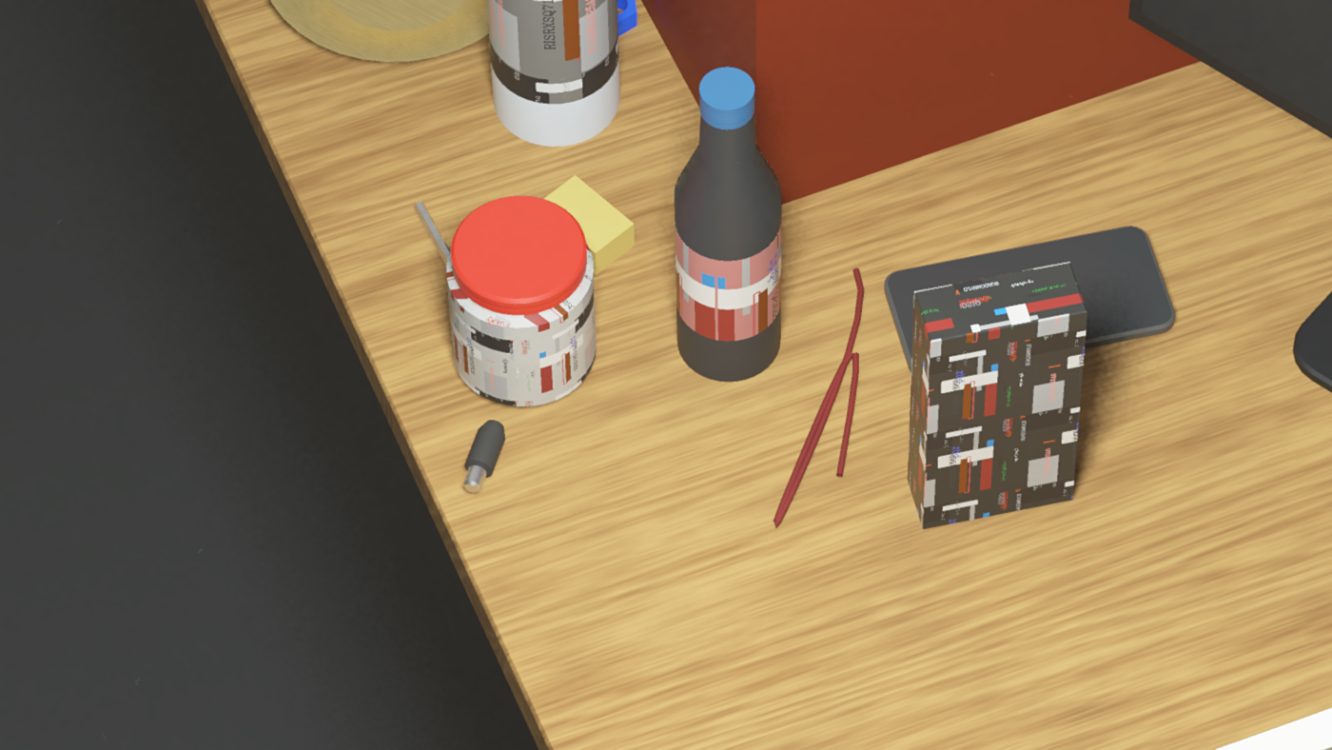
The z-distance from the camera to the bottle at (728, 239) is 3.11 m.
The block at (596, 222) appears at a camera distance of 3.26 m.
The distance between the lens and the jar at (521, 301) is 3.13 m.
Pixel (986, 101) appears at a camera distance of 3.30 m.
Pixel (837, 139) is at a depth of 3.27 m.
